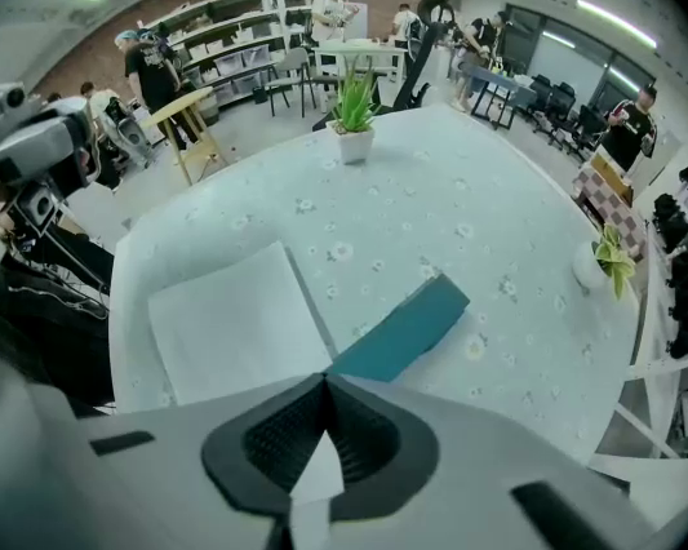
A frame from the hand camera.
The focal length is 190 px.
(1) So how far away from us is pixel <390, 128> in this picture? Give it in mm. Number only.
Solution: 309
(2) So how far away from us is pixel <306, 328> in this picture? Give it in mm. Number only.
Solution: 159
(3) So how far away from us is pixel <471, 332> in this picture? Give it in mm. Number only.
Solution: 157
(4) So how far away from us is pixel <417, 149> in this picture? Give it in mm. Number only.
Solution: 276
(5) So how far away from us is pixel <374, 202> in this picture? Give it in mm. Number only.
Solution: 221
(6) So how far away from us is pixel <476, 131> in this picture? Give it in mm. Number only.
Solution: 324
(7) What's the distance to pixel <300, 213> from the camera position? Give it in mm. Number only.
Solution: 214
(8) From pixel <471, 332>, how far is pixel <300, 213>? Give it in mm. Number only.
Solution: 214
